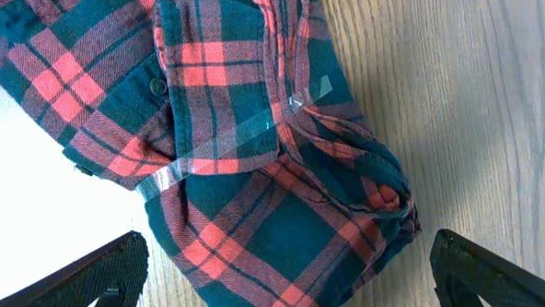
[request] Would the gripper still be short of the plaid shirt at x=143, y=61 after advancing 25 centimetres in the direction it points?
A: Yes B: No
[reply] B
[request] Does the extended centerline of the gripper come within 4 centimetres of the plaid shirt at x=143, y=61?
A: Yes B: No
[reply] B
